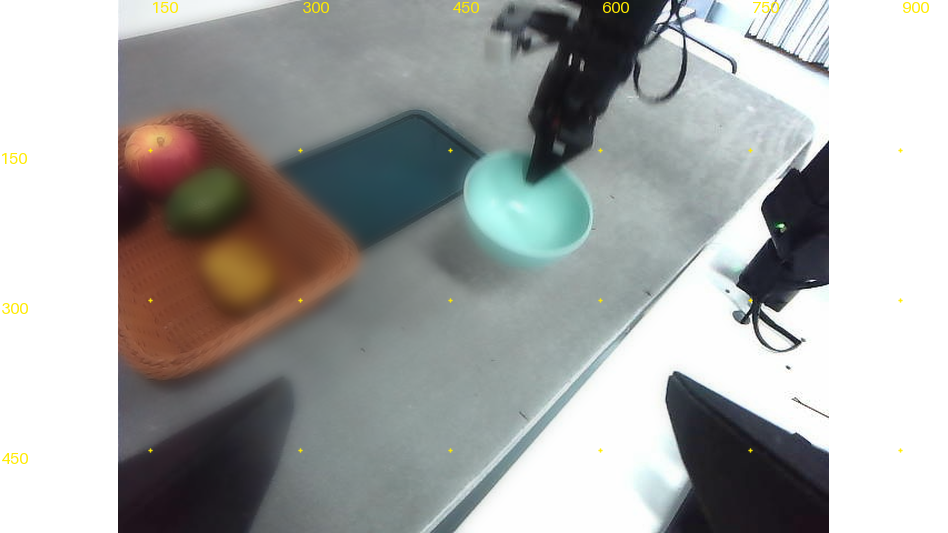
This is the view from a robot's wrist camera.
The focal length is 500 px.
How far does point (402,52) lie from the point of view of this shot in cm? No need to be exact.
approx. 83 centimeters
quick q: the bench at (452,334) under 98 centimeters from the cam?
yes
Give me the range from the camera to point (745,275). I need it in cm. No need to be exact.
approx. 59 centimeters
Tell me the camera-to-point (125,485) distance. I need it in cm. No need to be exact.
approx. 8 centimeters
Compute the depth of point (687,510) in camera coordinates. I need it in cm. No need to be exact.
approx. 41 centimeters
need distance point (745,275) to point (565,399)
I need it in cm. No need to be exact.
approx. 28 centimeters
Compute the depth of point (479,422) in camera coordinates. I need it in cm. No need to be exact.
approx. 44 centimeters
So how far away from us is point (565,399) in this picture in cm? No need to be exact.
approx. 47 centimeters
